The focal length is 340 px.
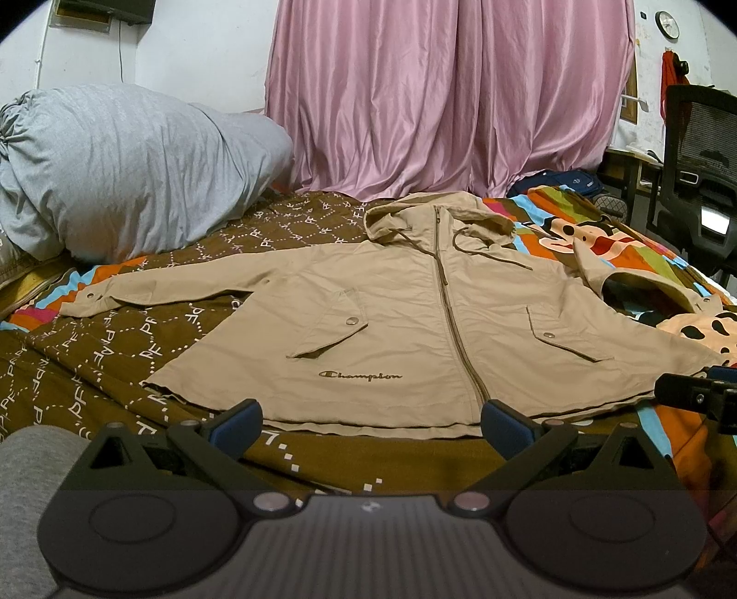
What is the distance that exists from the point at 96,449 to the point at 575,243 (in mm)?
711

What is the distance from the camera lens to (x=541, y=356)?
0.337m

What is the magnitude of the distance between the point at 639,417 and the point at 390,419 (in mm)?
220

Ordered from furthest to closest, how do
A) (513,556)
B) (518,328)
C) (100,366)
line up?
(518,328) → (100,366) → (513,556)

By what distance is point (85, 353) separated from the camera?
0.314 m

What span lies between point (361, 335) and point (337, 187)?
0.924 metres

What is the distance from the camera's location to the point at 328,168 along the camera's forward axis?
130.2cm

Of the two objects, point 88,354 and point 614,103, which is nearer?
point 88,354

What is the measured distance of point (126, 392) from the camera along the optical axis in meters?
0.240

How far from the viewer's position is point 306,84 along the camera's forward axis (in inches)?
44.94

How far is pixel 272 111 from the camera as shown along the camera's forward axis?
1.263 m

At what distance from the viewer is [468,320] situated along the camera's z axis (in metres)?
0.419

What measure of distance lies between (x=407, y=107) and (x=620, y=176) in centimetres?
99.1

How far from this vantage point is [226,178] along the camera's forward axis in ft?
2.691

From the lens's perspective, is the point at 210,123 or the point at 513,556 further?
the point at 210,123

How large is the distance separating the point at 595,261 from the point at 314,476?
558 mm

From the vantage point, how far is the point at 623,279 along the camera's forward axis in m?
0.441

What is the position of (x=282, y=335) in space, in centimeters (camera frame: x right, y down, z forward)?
(-10.2, 1.8, 38.0)

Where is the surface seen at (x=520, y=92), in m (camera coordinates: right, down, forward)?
(0.658, -1.011, 1.170)

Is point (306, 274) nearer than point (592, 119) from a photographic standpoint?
Yes

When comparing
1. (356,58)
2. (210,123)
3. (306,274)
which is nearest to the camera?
(306,274)

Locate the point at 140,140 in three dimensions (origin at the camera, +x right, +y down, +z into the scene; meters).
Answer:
(-0.532, -0.412, 0.568)

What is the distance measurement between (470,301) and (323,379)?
0.864 feet
